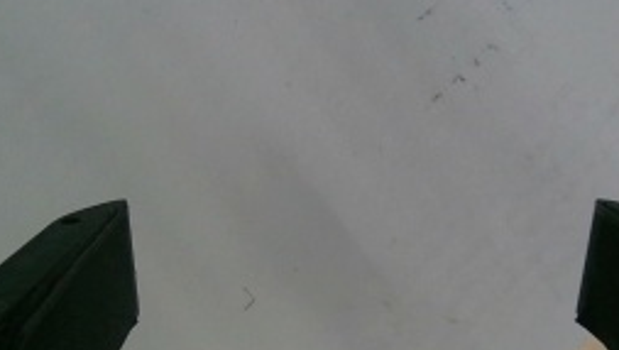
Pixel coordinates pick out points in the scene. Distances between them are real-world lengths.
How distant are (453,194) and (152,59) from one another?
125 mm

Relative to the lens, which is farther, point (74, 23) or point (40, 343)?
point (74, 23)

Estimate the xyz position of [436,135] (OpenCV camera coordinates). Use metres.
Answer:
(0.049, -0.015, 0.206)

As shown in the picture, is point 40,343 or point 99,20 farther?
point 99,20

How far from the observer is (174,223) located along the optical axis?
19.9 centimetres

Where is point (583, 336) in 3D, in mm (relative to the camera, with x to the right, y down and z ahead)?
(112, 66, 214)

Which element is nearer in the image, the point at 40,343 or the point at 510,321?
the point at 40,343

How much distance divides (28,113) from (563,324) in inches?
8.75

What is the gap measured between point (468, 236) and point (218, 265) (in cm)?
9.8

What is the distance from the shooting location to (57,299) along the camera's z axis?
6.8 centimetres

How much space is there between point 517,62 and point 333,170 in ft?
0.273

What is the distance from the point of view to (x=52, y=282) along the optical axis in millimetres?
69

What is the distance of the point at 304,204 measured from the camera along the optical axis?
0.202 m

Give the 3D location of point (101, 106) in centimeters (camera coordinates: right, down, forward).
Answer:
(-7.6, -2.5, 19.6)

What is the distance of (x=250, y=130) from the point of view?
0.657 ft

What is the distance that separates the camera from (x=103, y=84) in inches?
7.69

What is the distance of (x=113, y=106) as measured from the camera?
196 mm

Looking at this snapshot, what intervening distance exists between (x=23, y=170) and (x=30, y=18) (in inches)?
2.16

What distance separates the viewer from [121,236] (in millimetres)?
89

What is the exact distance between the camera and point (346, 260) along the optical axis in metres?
0.204

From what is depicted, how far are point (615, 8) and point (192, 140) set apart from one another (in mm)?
173
